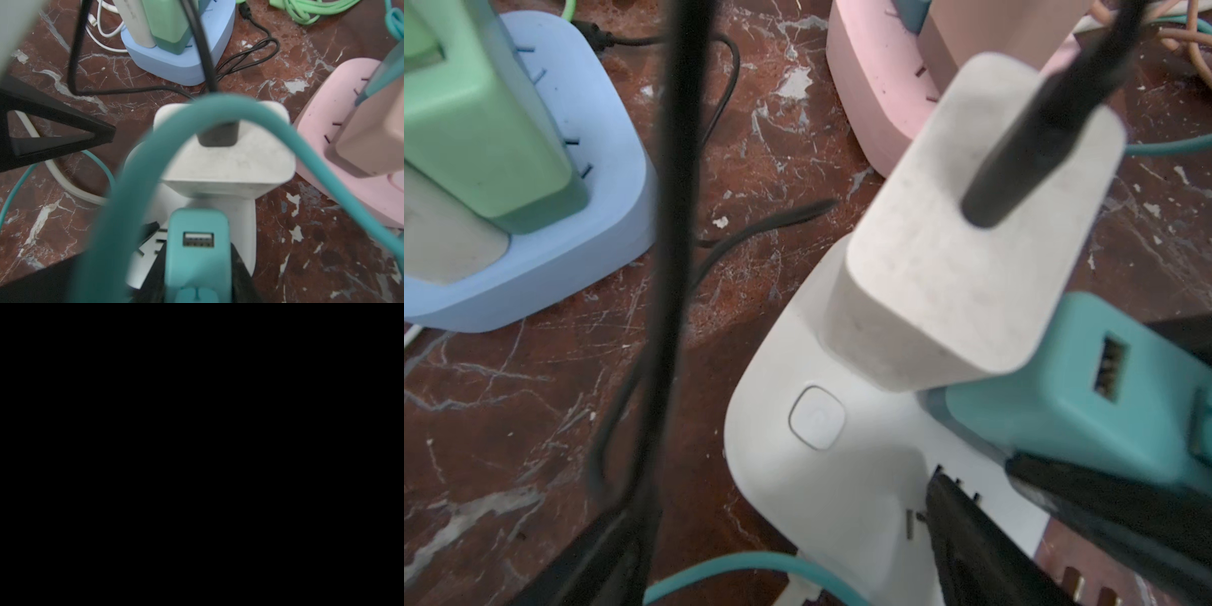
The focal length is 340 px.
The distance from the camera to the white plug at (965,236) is 2 in.
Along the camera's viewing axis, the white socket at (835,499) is 4 in out.
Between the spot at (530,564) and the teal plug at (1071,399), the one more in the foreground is the teal plug at (1071,399).
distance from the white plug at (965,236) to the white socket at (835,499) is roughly 3 in
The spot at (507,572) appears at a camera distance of 4 in.
